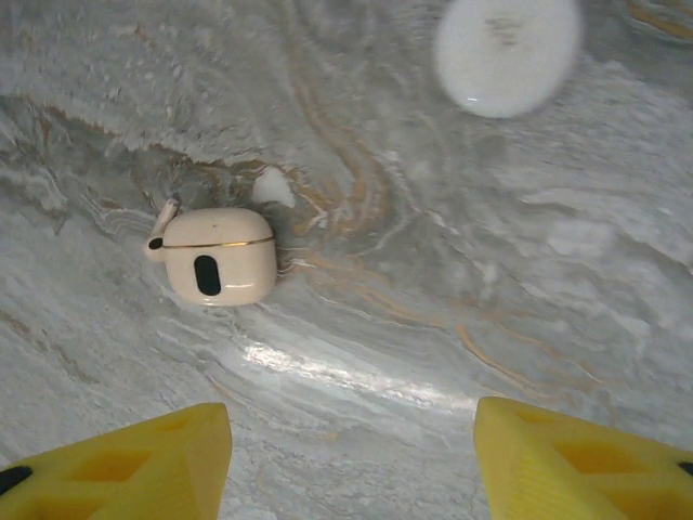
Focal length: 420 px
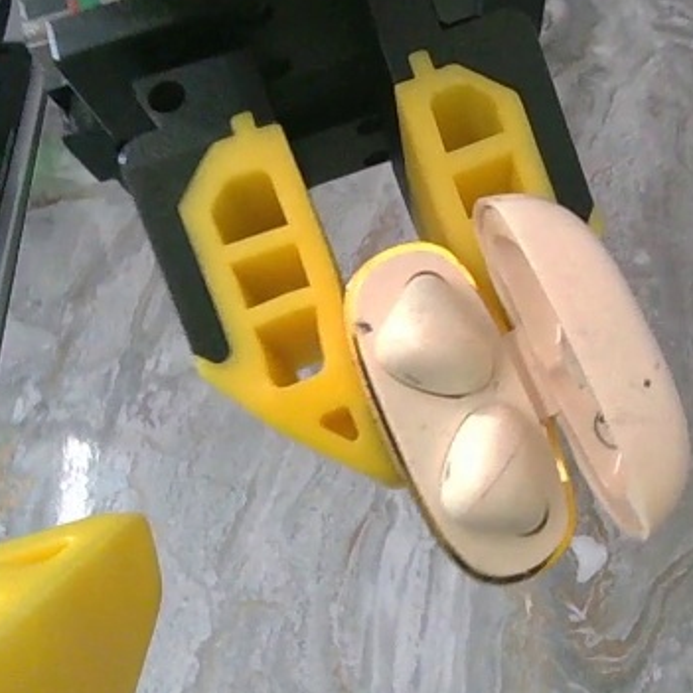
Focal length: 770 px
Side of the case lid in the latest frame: right.
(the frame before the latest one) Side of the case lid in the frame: left.
